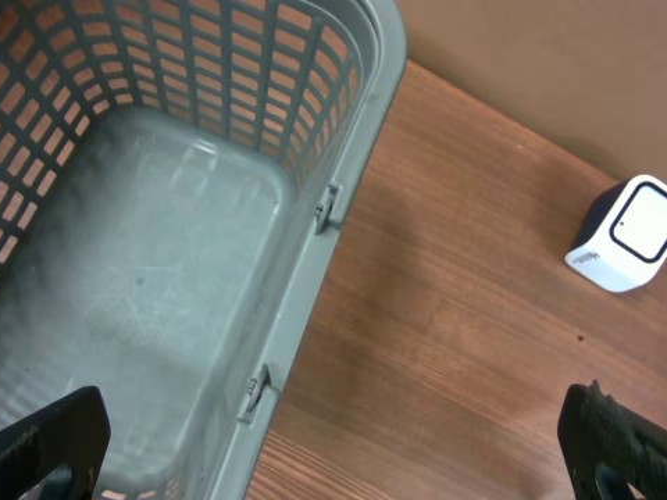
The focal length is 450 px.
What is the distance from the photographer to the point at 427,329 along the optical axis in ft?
1.737

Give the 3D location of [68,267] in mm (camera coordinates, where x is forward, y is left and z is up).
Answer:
(470, 276, -18)

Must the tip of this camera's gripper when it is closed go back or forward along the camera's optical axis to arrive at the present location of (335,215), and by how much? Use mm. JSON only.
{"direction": "forward", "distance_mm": 137}

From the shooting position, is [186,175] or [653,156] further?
[653,156]

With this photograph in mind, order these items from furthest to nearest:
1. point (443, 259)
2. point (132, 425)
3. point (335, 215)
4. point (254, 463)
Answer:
point (443, 259), point (132, 425), point (335, 215), point (254, 463)

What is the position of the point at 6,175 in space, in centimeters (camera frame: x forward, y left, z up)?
(40.8, 29.7, 6.7)

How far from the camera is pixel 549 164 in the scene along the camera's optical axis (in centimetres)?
62.0

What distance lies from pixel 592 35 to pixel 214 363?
1.755 ft

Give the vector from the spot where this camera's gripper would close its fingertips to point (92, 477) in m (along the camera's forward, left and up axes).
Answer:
(-0.004, 0.049, -0.012)

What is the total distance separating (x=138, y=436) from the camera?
0.440 metres

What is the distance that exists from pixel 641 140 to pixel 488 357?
13.52 inches

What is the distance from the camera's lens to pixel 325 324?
509 mm

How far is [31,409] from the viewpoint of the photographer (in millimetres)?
432

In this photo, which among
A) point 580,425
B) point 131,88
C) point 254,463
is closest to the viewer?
point 580,425

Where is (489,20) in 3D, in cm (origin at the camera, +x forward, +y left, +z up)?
(52.4, -18.3, 26.9)

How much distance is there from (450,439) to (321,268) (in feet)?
1.193

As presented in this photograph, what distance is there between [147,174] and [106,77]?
10.7 cm

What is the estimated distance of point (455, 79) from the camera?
62.9 cm

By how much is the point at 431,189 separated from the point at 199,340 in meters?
0.334

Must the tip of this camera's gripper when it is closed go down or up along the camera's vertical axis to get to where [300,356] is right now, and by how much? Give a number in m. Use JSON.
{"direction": "down", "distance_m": 0.082}

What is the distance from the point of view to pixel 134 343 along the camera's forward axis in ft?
1.515

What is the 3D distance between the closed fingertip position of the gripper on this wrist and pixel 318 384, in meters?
0.412

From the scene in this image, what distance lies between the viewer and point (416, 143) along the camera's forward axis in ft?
1.939

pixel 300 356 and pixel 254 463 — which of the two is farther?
pixel 300 356

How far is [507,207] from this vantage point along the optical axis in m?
0.591

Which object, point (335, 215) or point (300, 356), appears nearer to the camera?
point (335, 215)

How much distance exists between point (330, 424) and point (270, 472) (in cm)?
7.7
